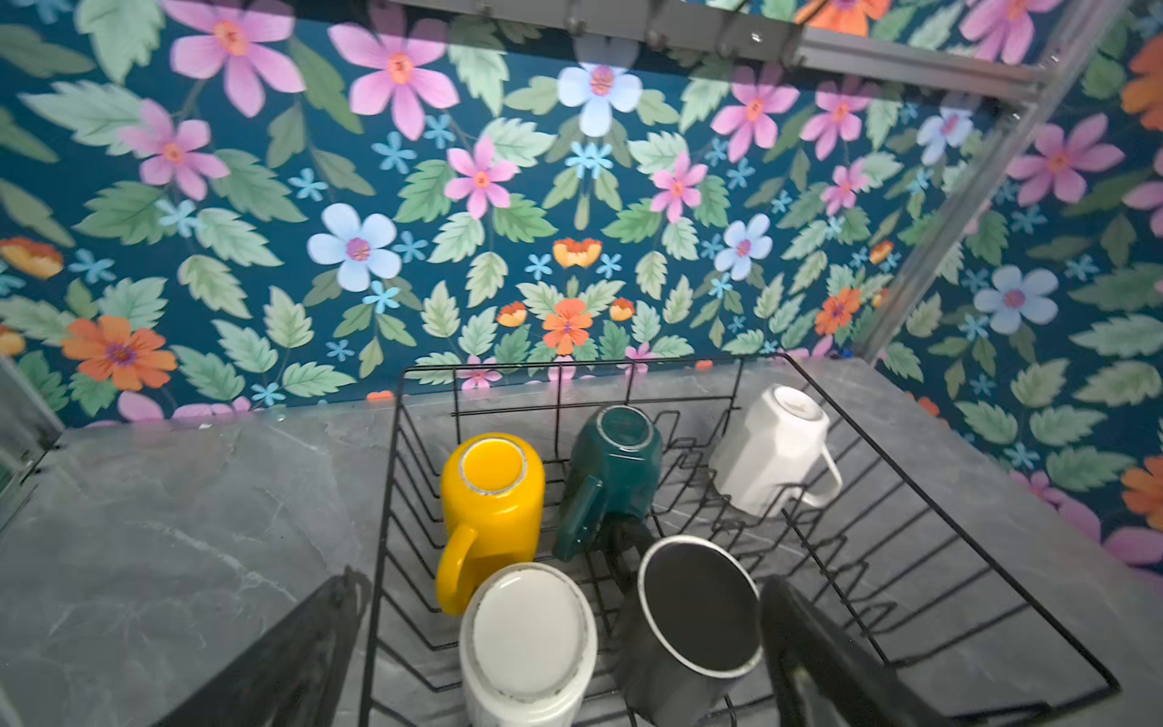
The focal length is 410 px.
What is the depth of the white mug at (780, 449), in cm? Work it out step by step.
Real span: about 11.2 cm
Edge pixels: (709, 465), (825, 440)
Span in the image = sqrt((825 - 709)^2 + (465 - 440)^2) = 119 px
Distance from the camera = focal length * real span / span in the image = 410 * 11.2 / 119 = 38.6 cm
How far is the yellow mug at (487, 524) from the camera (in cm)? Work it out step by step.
Real span: about 7.1 cm
Edge pixels: (445, 522), (540, 527)
Span in the image = sqrt((540 - 445)^2 + (527 - 522)^2) = 95 px
Distance from the camera = focal length * real span / span in the image = 410 * 7.1 / 95 = 30.6 cm
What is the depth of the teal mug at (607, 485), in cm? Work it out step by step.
Real span: about 7.2 cm
Edge pixels: (567, 477), (653, 495)
Span in the image = sqrt((653 - 567)^2 + (495 - 477)^2) = 88 px
Distance from the camera = focal length * real span / span in the image = 410 * 7.2 / 88 = 33.5 cm
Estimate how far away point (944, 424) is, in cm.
67.2
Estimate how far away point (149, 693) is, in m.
0.28
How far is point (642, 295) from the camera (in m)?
0.58
